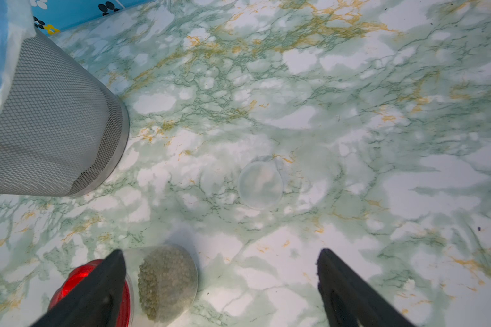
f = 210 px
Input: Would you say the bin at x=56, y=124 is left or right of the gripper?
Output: left
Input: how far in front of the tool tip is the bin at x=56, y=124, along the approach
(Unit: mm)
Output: 173
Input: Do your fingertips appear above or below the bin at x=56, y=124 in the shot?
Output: below
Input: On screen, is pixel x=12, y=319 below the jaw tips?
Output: yes
